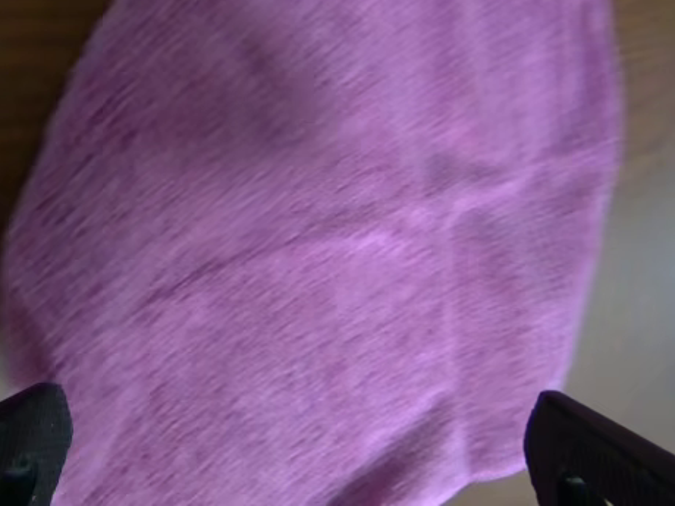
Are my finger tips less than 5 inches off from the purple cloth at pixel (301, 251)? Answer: Yes.
